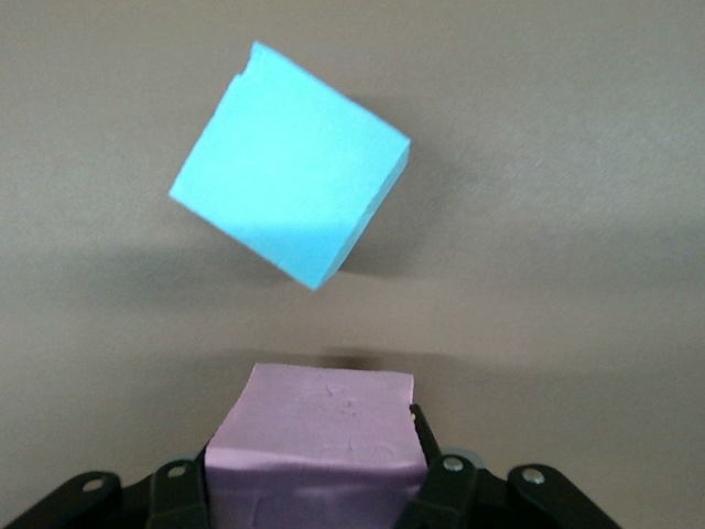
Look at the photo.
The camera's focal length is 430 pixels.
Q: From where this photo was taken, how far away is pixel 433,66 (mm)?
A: Approximately 188 millimeters.
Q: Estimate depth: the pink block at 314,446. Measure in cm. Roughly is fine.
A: That's 12 centimeters.
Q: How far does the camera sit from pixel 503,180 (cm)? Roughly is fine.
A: 19 centimeters or so.
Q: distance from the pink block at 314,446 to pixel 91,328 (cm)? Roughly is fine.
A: About 16 centimeters, straight-line.
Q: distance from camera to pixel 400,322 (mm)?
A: About 201 millimeters.
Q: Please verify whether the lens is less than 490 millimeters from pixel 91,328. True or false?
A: true
